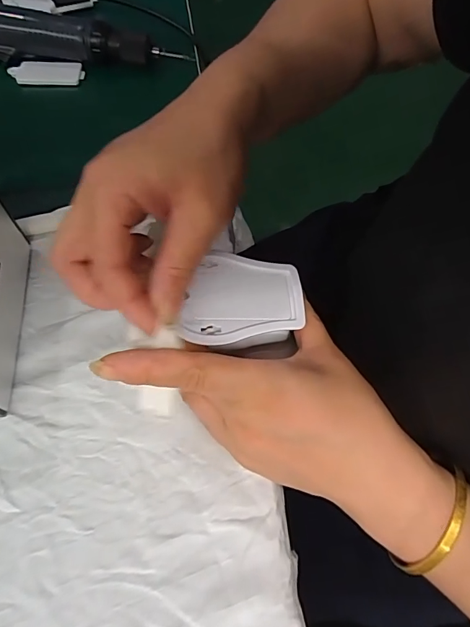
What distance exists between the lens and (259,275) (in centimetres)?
26.0

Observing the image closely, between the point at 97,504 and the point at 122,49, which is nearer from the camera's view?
the point at 97,504

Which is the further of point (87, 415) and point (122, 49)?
point (122, 49)

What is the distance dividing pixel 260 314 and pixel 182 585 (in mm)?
149

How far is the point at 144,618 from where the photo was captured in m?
0.233

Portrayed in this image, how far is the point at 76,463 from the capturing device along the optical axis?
26.0 centimetres

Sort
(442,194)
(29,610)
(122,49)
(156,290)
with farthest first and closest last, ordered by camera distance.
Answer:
(122,49)
(442,194)
(29,610)
(156,290)

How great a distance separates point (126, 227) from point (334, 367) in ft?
0.441

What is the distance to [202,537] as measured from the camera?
0.806 feet

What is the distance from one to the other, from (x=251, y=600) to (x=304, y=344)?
5.31 inches

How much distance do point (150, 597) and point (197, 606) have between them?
0.082ft

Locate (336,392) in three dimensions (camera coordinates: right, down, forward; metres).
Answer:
(0.053, 0.039, 0.220)

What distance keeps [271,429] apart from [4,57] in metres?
0.435

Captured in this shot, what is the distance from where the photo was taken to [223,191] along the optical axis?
19.3 cm

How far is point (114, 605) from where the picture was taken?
0.769ft

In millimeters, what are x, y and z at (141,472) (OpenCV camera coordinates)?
(-55, 92, 259)

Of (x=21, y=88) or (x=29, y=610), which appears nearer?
(x=29, y=610)

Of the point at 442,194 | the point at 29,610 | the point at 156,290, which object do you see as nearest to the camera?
the point at 156,290

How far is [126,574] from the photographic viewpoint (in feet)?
0.786

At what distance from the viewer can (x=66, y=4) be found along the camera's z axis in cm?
41.3

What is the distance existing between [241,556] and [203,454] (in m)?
0.055

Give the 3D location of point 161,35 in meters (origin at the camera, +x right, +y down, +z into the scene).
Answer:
(-0.081, -0.307, 0.414)

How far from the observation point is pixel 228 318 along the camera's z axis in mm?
246
